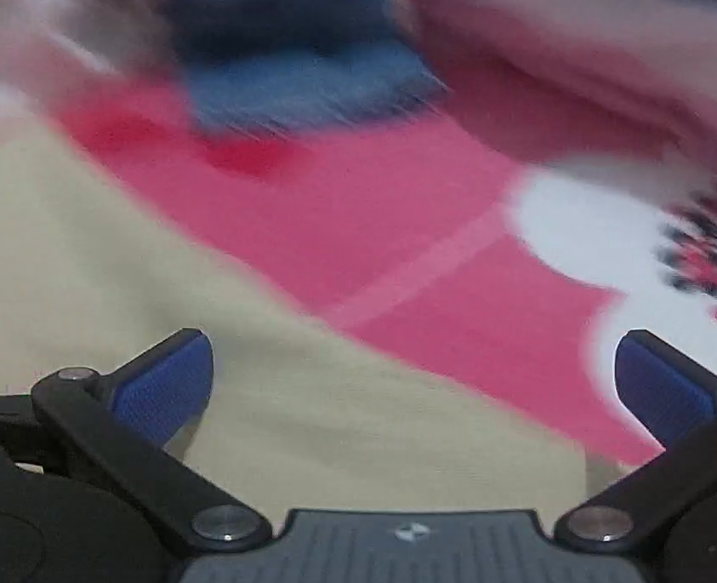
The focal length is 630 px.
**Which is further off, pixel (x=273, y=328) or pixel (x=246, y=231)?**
pixel (x=246, y=231)

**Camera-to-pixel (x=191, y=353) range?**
134 mm

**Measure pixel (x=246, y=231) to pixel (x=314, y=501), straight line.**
150 mm

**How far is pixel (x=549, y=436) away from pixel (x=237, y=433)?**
77 mm

